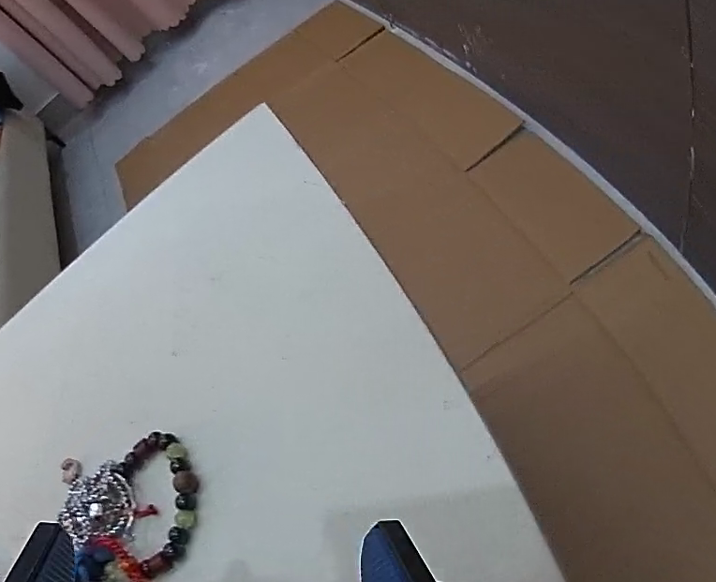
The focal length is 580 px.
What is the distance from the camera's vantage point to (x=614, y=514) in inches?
21.05

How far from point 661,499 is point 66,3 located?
165.2 cm

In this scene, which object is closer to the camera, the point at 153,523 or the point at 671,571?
the point at 153,523

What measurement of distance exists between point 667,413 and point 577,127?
38.4 centimetres

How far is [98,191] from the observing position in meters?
1.29

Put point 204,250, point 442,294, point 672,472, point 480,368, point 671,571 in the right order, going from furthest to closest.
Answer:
point 442,294 → point 480,368 → point 672,472 → point 671,571 → point 204,250

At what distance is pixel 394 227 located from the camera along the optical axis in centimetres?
85.1

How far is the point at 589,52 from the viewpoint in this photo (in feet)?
1.91

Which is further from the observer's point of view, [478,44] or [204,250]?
[478,44]

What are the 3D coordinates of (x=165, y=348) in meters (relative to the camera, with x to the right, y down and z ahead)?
(-0.093, 0.027, 0.267)

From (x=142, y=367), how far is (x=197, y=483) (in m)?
0.08

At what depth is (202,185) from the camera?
320 millimetres

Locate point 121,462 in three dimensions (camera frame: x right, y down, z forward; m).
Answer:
(-0.106, 0.077, 0.236)

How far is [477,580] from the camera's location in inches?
6.22

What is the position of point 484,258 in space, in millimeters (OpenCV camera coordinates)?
(171, -46, 761)

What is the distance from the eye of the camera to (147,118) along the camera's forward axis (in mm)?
1377

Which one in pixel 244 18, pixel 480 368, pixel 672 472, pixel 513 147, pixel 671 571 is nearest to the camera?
pixel 671 571

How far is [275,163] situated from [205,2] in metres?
1.63

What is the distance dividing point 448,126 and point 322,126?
0.811 ft

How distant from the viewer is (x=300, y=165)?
0.949ft

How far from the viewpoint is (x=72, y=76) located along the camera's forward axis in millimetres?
1411

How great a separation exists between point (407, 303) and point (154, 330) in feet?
0.44

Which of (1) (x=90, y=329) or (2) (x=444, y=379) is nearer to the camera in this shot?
(2) (x=444, y=379)
